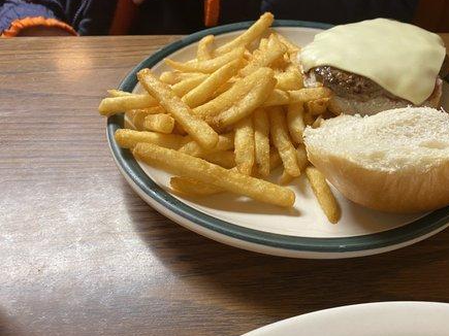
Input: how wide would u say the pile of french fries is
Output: 14.7 cm
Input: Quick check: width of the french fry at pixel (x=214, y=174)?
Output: 1.1 cm
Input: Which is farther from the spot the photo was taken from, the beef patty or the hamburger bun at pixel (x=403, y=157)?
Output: the beef patty
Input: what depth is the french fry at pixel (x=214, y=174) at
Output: 55.4 cm
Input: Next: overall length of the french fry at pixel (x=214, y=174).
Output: 10.4 cm
